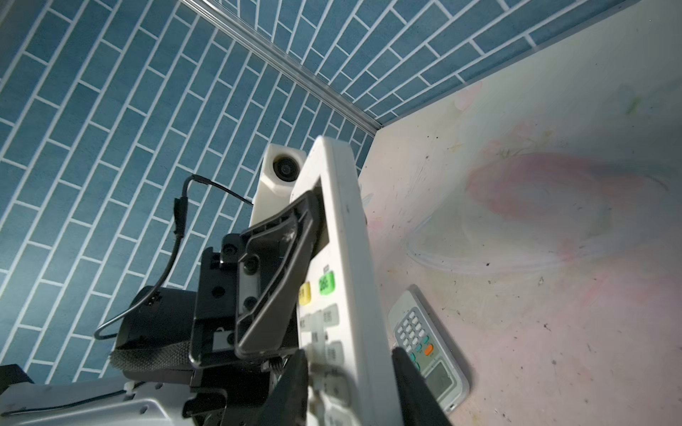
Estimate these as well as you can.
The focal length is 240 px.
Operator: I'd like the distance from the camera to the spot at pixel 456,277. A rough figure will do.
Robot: Approximately 12 in.
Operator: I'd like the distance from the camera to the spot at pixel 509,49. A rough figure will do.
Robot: Approximately 15 in.
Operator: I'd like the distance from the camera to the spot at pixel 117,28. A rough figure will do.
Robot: Approximately 20 in.
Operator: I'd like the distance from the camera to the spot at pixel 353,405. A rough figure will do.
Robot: Approximately 3 in.
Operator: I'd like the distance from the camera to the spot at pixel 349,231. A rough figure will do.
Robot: Approximately 3 in.
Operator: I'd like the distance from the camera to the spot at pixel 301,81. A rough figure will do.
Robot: Approximately 25 in.
